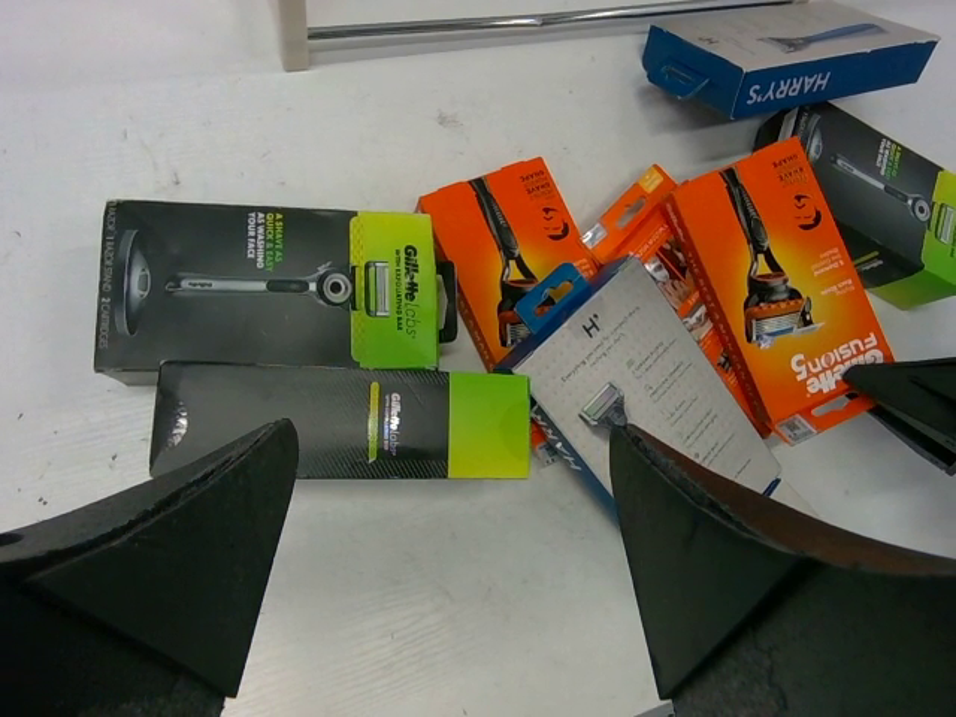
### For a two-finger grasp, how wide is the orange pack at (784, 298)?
10.6 centimeters.

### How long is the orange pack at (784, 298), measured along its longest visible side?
19.3 centimeters.

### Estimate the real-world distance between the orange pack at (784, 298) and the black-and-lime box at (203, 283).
37.2 centimeters.

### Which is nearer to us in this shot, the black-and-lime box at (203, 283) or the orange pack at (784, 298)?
The black-and-lime box.

